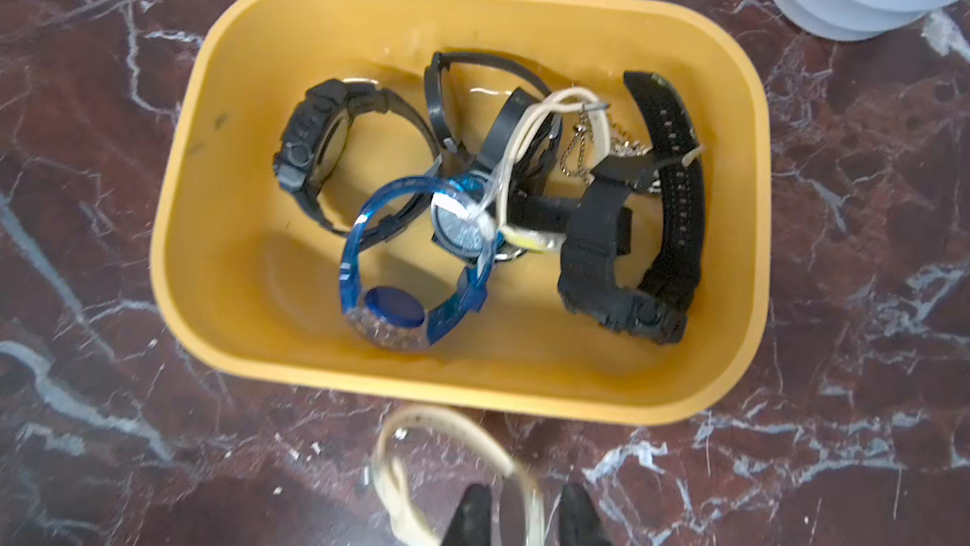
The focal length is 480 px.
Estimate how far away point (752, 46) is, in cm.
27.5
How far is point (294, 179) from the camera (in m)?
0.21
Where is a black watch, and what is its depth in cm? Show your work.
Location: (646, 311)
Edge pixels: (610, 329), (680, 98)
Span in the image = √((680 - 610)² + (329 - 98)²) = 241 px
True span ≈ 9.2 cm
Distance = focal length · true span / span in the image = 480 · 9.2 / 241 = 18.3 cm
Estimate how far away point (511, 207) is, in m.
0.22
